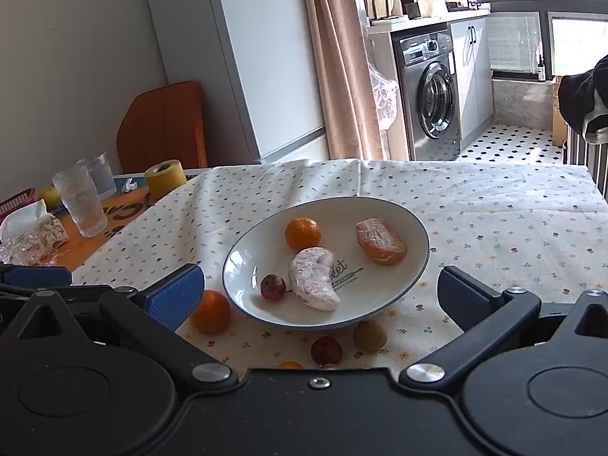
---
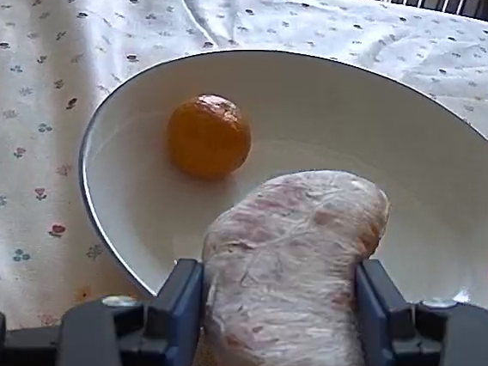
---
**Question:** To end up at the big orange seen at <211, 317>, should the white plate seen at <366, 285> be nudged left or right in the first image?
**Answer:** left

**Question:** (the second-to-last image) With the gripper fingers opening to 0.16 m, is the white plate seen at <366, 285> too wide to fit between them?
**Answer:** yes

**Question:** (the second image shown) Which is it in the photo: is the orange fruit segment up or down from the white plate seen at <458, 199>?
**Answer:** up

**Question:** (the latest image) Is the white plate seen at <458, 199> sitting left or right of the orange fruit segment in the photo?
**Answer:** right

